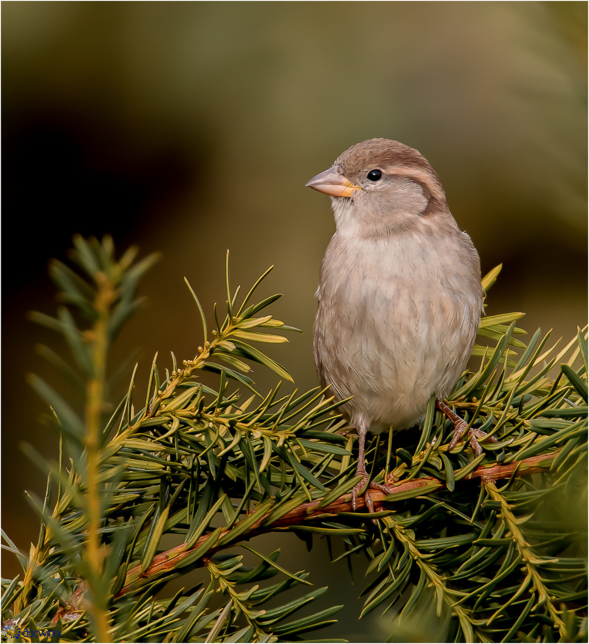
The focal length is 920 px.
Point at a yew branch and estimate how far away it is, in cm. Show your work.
Pixel: (329, 510)
Opposite edges: (129, 571), (555, 452)
Apparent span = sqrt((555 - 129)**2 + (571 - 452)**2) = 442 px
True span ~ 10.7 cm
Distance from the camera = focal length * true span / apparent span = 920 * 10.7 / 442 = 22.3 cm
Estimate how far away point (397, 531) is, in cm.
22.4
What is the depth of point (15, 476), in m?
0.331
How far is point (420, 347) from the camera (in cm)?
29.7
